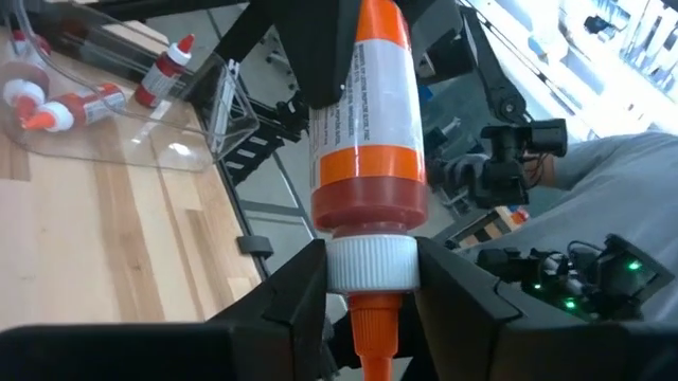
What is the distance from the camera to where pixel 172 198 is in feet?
1.406

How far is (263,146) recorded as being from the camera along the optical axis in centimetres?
76.9

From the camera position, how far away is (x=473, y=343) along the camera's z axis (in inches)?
2.64

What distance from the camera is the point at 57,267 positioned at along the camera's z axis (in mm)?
285

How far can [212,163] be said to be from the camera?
1.623 ft

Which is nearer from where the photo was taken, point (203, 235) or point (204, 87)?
point (203, 235)

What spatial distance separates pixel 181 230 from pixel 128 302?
0.113 metres

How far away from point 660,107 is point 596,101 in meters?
0.528

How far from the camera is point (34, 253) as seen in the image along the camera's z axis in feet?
0.915

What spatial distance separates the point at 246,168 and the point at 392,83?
0.734 meters

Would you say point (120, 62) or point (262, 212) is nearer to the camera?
point (120, 62)

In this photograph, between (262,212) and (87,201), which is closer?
(87,201)

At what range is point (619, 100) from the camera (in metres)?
3.595

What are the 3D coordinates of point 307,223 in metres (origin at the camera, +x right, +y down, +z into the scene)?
(-0.235, 0.209, 2.421)

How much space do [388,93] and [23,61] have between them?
15.23 inches

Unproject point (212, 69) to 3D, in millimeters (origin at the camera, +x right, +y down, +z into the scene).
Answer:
(-210, -204, 556)

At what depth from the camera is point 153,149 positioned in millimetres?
407
